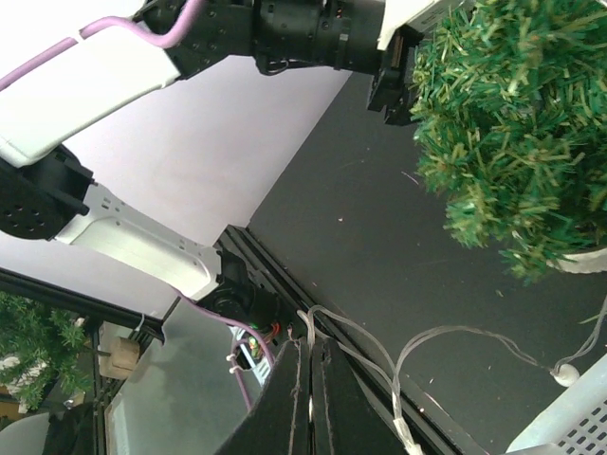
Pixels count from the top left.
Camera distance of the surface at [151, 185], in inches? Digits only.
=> 29.6
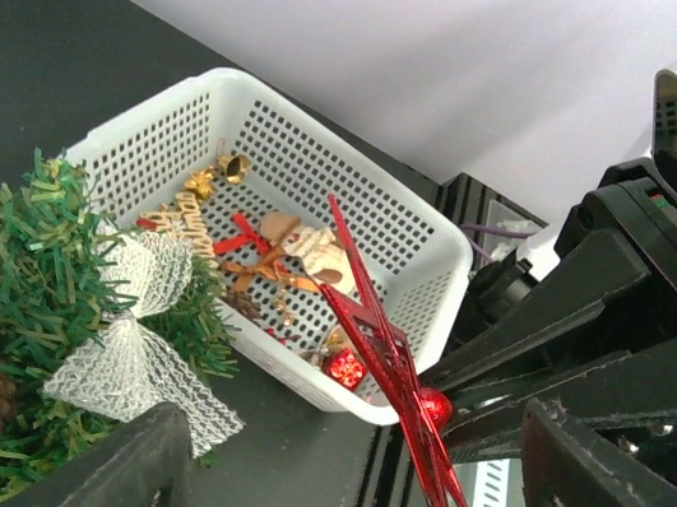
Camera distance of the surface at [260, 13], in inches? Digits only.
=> 29.5
